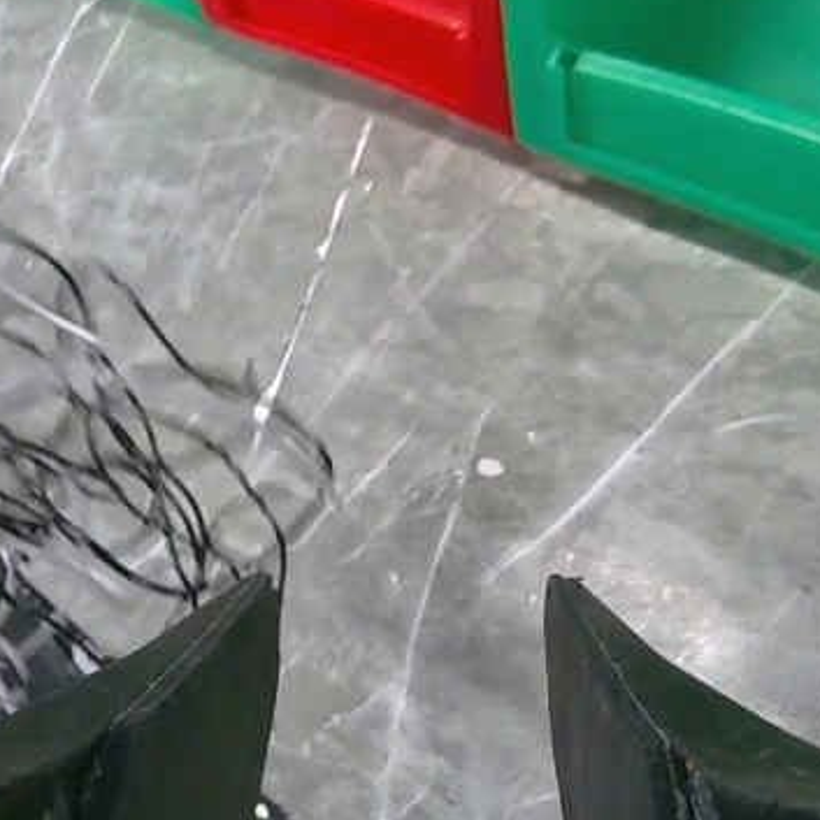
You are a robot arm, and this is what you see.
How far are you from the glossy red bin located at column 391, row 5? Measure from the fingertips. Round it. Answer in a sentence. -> The straight-line distance between the gripper tips and the glossy red bin located at column 391, row 5 is 15 cm.
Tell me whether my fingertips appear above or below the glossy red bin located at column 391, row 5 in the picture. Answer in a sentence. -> In the picture, the fingertips are below the glossy red bin located at column 391, row 5.
